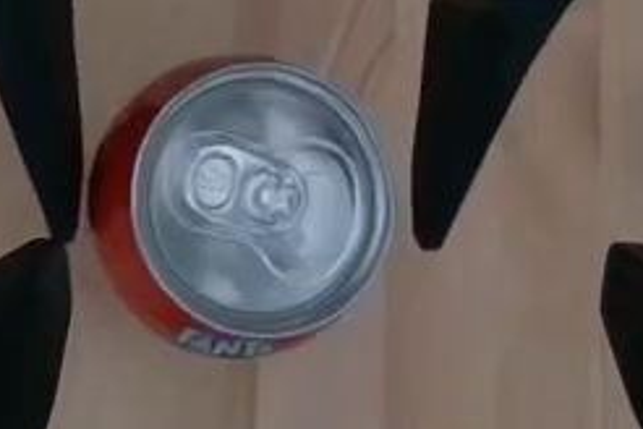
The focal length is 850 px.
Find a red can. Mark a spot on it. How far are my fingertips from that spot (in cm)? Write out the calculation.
Where the fingertips would meet: pixel (359, 290), depth ≈ 11.0 cm
Red can: pixel (241, 200), depth ≈ 16.8 cm
Forward = object depth - fingertip depth = 16.8 - 11.0 = 5.8 cm
Right of the fingertips ≈ -1.8 cm
Down from the fingertips ≈ -0.8 cm
Straight-line distance = √(forward² + right² + down²) = √(5.8² + (-1.8)² + (-0.8)²) = 6.1 cm
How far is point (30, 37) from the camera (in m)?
0.153
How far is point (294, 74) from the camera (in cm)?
17.6
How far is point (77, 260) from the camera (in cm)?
27.3
